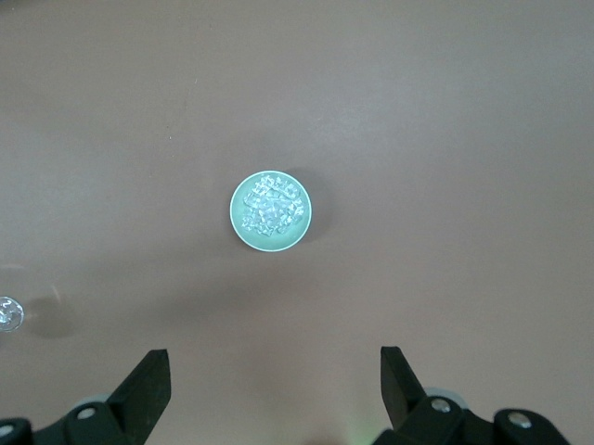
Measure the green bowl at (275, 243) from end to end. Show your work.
Actual span: about 13.5 cm
Edges: (230, 211), (311, 211)
Span in the image = 311 - 230 = 81 px
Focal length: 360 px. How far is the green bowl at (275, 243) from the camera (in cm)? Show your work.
Distance = focal length * actual span / span in the image = 360 * 13.5 / 81 = 60.0 cm
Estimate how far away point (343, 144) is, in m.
0.620
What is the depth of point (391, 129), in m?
0.615
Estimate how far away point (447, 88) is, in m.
0.603
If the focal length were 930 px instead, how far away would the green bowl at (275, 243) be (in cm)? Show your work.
Distance = focal length * actual span / span in the image = 930 * 13.5 / 81 = 155.0 cm
